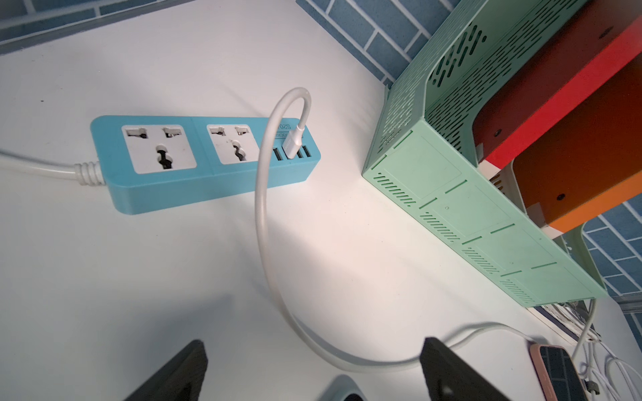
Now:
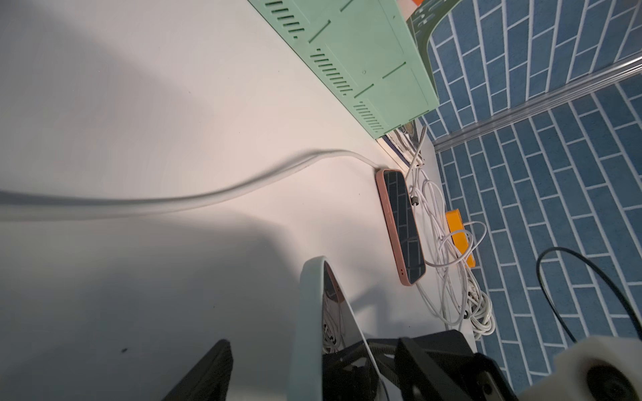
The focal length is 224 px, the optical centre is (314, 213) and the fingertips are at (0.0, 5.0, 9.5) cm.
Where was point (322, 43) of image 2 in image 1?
[473, 245]
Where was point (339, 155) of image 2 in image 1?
[490, 329]
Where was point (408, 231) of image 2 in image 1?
out of view
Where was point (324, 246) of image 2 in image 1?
out of view
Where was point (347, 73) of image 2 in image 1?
[494, 262]
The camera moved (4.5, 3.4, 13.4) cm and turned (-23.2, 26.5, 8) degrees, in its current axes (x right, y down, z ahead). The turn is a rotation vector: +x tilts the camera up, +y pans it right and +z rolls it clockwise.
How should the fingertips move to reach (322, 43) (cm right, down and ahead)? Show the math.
Match in image 1: (473, 245)
Lens distortion: small, but non-square pixels can throw off triangulation
Depth ≈ 20.6 cm
Right of the camera ≈ 0.8 cm
Down from the camera ≈ -14.7 cm
From the fingertips = (right, down, depth) - fingertips = (0.8, -14.7, 20.6) - (0.0, 5.0, 9.5) = (0.8, -19.7, 11.1) cm
Between the fingers? no
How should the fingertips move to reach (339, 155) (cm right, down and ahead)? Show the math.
Match in image 1: (490, 329)
Lens distortion: small, but non-square pixels can throw off triangulation
Depth ≈ 22.9 cm
Right of the camera ≈ 2.6 cm
Down from the camera ≈ -5.6 cm
From the fingertips = (right, down, depth) - fingertips = (2.6, -5.6, 22.9) - (0.0, 5.0, 9.5) = (2.6, -10.6, 13.4) cm
Between the fingers? no
